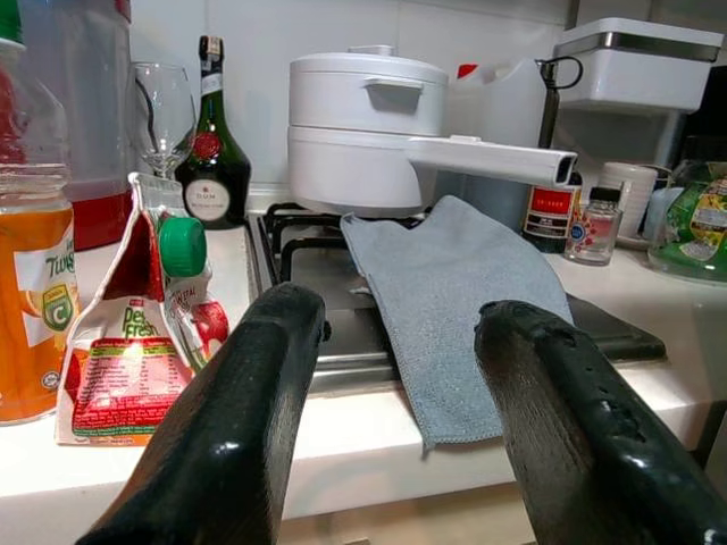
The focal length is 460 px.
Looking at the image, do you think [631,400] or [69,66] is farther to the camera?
[69,66]

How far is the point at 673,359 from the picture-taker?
0.33 m

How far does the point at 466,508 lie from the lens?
26.1 cm

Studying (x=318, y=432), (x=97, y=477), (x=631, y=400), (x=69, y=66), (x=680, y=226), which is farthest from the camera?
(x=680, y=226)

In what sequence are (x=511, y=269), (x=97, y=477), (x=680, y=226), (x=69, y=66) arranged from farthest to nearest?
(x=680, y=226), (x=69, y=66), (x=511, y=269), (x=97, y=477)

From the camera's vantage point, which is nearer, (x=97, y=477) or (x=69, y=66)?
(x=97, y=477)

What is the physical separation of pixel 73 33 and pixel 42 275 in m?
0.35

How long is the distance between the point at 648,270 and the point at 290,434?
623 mm

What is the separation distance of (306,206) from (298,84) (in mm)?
136

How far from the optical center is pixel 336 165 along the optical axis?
19.67 inches

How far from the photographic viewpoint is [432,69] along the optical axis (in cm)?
48.8

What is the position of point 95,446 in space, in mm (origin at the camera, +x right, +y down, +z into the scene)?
(-116, 78, 199)

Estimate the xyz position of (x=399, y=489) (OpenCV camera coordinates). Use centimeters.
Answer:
(1.9, 11.0, 22.6)

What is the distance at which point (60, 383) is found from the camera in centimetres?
19.4

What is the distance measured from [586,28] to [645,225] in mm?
314

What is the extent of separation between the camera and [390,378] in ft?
0.86

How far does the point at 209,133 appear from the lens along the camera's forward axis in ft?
1.93

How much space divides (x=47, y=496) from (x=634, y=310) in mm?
456

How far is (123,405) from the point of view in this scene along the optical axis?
196mm

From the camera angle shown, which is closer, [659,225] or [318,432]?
[318,432]

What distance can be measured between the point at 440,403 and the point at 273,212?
16.26 inches

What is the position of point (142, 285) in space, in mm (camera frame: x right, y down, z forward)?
(-95, 8, 198)

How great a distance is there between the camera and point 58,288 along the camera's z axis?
0.21 meters
